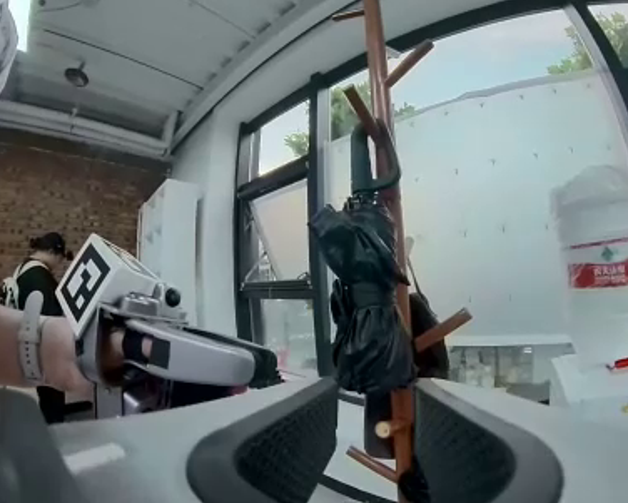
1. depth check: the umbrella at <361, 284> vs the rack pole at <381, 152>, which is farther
The rack pole, by depth.
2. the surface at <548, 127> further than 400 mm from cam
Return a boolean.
true
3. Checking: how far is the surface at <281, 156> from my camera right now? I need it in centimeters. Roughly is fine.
Maybe 193 cm.
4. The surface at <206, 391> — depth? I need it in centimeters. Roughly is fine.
That's 17 cm.
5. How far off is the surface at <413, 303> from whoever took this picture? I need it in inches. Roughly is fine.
Depth: 12 in.
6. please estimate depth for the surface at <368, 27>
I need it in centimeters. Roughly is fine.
The camera is 36 cm from the surface at <368, 27>.
